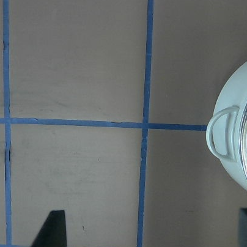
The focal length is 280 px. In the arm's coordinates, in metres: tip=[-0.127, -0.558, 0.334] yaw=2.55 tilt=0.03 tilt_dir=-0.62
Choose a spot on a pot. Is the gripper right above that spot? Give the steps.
Pot: pixel (230, 101)
Where the gripper would land: (140, 127)
Gap right in the image ≈ 0.125 m
Gap up in the image ≈ 0.049 m
Image right, in the arm's axes = (cos(yaw), sin(yaw)) = (cos(2.55), sin(2.55)) = (-0.830, 0.558)
Image up, in the arm's axes = (-sin(yaw), cos(yaw)) = (-0.558, -0.830)
Move = gap right × image right + gap up × image up = 0.125 × (-0.830, 0.558) + 0.049 × (-0.558, -0.830) = (-0.131, 0.029) m
New position = tip + move = (-0.127, -0.558) + (-0.131, 0.029) = (-0.258, -0.529) m
Length of the move = √((-0.131)² + 0.029²) = 0.134 m
Lined up (within 0.02 m)? 0.134 ≥ 0.02, so no
